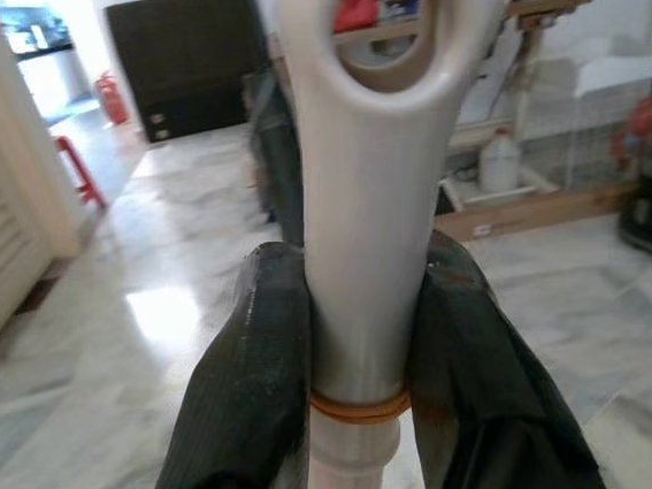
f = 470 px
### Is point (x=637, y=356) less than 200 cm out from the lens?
yes

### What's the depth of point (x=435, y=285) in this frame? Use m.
around 0.080 m

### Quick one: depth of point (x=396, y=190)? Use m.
around 0.066 m

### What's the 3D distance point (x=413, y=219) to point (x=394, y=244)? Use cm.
around 0.5 cm

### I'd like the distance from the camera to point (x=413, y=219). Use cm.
around 7.1 cm

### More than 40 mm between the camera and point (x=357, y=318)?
yes

